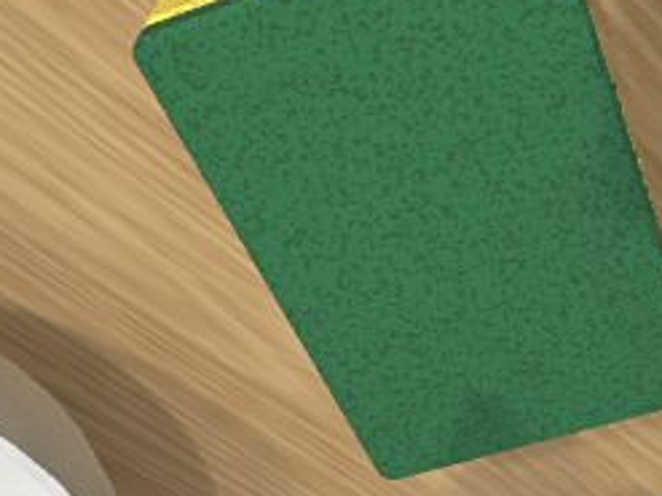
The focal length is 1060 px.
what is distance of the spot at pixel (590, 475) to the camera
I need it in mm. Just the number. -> 243
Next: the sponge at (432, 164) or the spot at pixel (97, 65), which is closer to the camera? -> sponge at (432, 164)
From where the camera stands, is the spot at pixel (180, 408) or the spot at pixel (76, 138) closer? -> spot at pixel (76, 138)
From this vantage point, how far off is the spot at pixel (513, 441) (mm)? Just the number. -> 195
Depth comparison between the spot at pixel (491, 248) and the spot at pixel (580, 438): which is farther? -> spot at pixel (580, 438)
